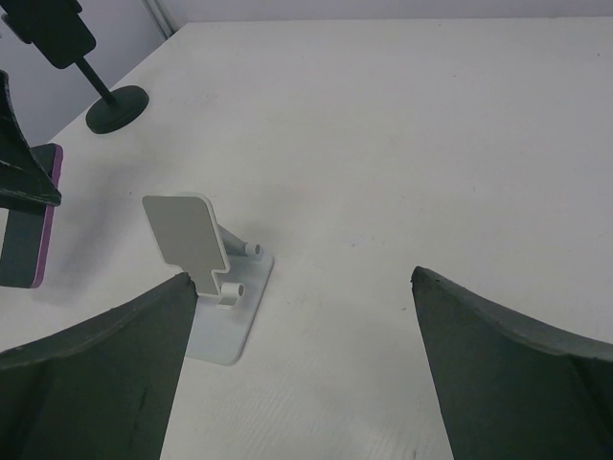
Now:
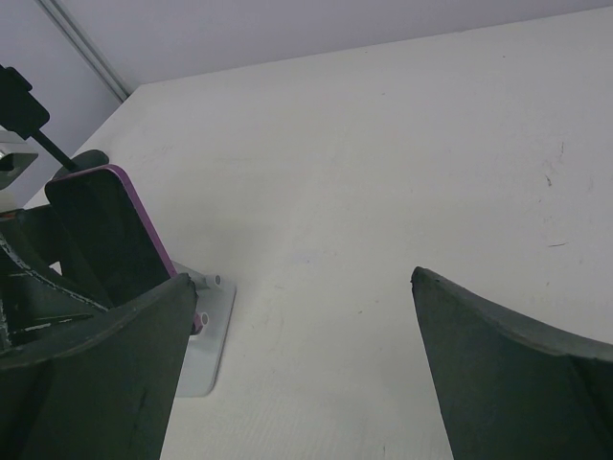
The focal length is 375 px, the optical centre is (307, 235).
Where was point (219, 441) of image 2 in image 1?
[242, 414]
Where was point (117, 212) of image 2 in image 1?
moved
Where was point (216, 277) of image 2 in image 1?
[256, 246]
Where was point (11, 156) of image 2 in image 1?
moved
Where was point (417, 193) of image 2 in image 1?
[479, 193]
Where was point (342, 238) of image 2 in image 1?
[392, 227]
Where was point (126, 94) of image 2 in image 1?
[172, 30]
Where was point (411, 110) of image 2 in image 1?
[483, 100]
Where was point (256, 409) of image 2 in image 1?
[283, 390]
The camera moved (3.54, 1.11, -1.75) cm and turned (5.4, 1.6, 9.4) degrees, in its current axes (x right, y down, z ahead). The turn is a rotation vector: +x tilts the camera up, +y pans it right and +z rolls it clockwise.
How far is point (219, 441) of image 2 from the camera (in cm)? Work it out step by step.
Match in image 1: (242, 414)
Lens distortion: small
With the camera's turn undone = (242, 414) rotated by (-5.4, -1.6, -9.4) degrees = (262, 470)
Shift in x = 262 - 219 = 43 px
Pixels from centre = 262 - 307 = -45 px
Depth = (focal length * move right - pixels from centre * move ahead) / shift = (375 * 3.54 - (-45) * (-1.75)) / 43 = (1327.5 - 78.75) / 43 = 1248.75 / 43 = 29.0 cm
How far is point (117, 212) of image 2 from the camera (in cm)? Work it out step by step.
Match in image 1: it moved, so can't triangulate
Depth: about 26.5 cm
